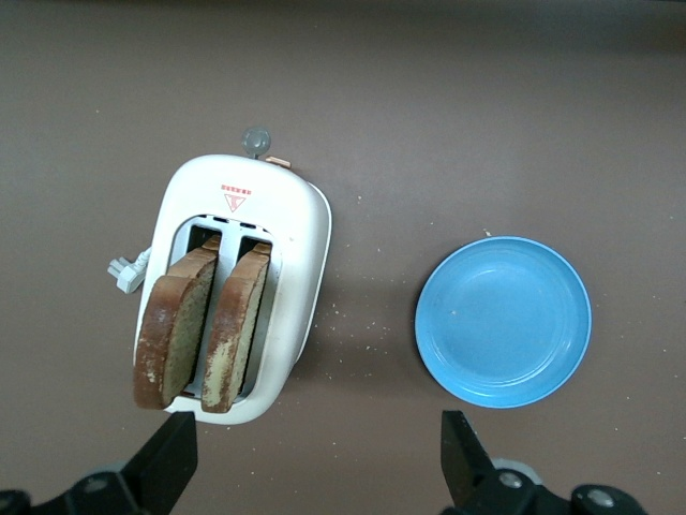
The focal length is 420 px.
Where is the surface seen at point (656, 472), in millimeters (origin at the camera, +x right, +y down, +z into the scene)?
(380, 258, 506)

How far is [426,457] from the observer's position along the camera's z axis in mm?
508

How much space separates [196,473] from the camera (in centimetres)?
51.4

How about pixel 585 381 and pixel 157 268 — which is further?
pixel 585 381

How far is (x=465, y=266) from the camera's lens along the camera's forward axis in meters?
0.475

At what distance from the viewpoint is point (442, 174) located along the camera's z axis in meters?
0.478

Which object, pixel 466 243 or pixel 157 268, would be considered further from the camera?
pixel 466 243

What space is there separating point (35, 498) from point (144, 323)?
0.454 m

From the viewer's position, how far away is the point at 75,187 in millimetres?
484

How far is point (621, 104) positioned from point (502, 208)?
0.583 feet

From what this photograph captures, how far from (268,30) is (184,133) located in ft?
0.494

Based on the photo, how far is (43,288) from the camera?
19.49 inches

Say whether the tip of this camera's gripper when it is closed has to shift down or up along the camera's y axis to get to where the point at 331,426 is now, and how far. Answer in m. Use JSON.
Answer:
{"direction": "down", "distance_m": 0.138}

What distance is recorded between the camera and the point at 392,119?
0.474 metres

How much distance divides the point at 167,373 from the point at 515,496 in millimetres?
238

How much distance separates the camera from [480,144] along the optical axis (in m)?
0.475

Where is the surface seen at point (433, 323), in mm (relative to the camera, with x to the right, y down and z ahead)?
(101, 71, 482)

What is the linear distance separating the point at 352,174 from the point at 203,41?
0.227m

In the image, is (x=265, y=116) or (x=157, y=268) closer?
(x=157, y=268)

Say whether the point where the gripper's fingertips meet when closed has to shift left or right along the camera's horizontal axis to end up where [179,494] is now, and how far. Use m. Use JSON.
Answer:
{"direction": "left", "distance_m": 0.044}

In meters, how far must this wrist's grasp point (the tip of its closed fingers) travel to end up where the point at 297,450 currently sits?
0.387

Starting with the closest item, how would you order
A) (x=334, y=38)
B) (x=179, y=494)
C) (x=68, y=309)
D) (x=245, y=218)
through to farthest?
1. (x=179, y=494)
2. (x=245, y=218)
3. (x=334, y=38)
4. (x=68, y=309)

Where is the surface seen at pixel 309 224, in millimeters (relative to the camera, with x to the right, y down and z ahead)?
(-30, -30, 330)

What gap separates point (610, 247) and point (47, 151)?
26.31 inches

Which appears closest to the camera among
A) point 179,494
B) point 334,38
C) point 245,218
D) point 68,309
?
point 179,494

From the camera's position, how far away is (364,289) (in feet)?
1.609

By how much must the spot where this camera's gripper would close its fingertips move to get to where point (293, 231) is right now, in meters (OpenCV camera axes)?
(-0.031, -0.086, 0.161)
